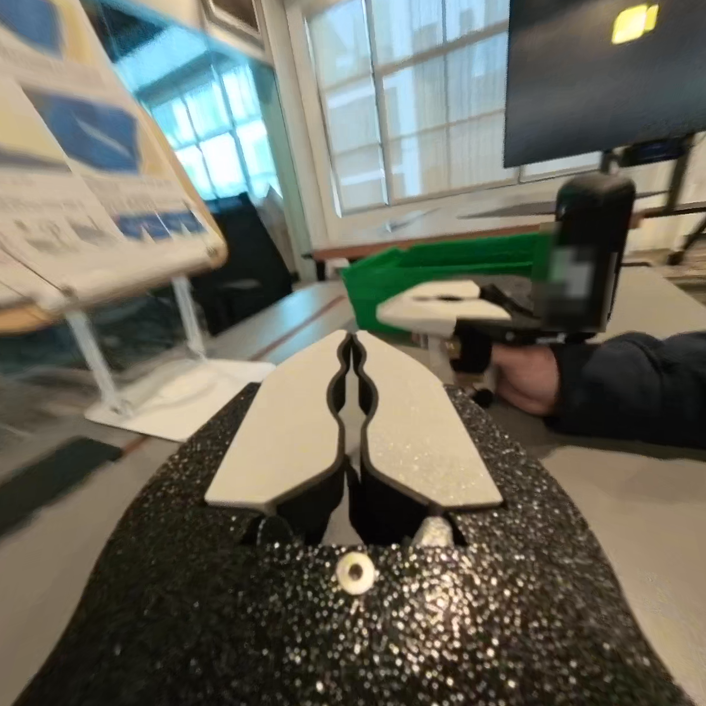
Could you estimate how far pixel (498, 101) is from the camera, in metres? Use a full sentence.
The camera is separated from pixel (498, 101) by 3.19 m.
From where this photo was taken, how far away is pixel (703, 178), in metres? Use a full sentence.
The camera sees pixel (703, 178) at a depth of 2.75 m.
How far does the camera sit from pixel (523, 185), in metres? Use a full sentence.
Pixel (523, 185) has a depth from the camera of 3.35 m.
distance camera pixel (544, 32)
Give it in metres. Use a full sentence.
From the lens, pixel (544, 32) is about 1.91 m away.
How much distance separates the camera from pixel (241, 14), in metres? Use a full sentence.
The distance between the camera and pixel (241, 14) comes out to 3.14 m.
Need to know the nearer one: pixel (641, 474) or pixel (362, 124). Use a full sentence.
Comparing pixel (641, 474) with pixel (362, 124), the nearer to the camera is pixel (641, 474).
